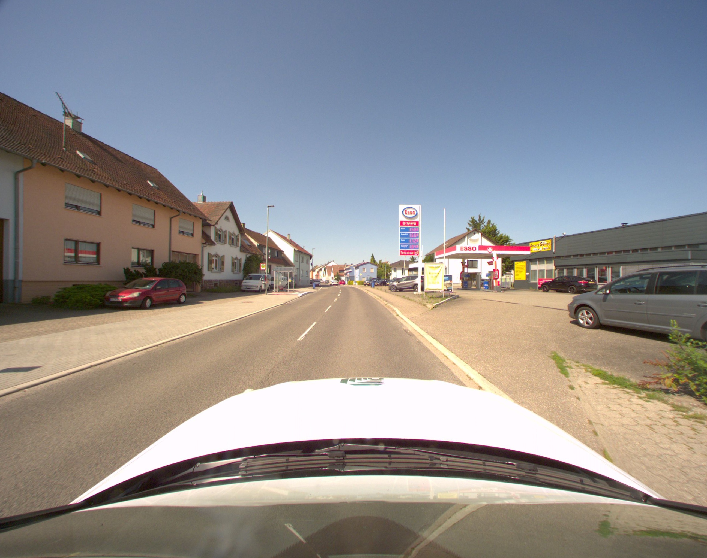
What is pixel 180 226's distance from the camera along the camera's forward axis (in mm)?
21638

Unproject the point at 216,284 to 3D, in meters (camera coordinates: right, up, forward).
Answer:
(-14.31, -0.70, 26.65)

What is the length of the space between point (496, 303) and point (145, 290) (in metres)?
17.6

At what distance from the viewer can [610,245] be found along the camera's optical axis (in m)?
25.0

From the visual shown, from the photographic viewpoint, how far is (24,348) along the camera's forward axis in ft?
18.8

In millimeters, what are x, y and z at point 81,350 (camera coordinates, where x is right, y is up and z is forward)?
(-5860, -1531, 5589)

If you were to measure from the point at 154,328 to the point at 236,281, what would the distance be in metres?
23.3

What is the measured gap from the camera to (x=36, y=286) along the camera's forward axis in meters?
12.5

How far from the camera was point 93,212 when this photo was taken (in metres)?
15.4

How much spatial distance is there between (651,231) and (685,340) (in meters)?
27.8

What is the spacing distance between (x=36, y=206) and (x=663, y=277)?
24073 millimetres

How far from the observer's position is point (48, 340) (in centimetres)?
643

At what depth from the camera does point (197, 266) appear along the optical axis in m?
19.6

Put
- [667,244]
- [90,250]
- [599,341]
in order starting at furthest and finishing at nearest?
[667,244] → [90,250] → [599,341]

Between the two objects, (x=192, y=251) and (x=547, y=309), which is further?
(x=192, y=251)

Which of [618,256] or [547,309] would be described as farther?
[618,256]

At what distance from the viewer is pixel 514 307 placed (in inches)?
486

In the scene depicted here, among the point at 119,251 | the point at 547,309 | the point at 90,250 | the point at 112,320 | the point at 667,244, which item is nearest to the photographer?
the point at 112,320

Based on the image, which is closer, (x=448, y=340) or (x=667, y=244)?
(x=448, y=340)

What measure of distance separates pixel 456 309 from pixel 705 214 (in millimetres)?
22101

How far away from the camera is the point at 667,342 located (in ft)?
10.9

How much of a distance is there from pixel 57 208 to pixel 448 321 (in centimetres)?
1933

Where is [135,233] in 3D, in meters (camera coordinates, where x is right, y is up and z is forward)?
(-14.80, 2.84, 17.52)
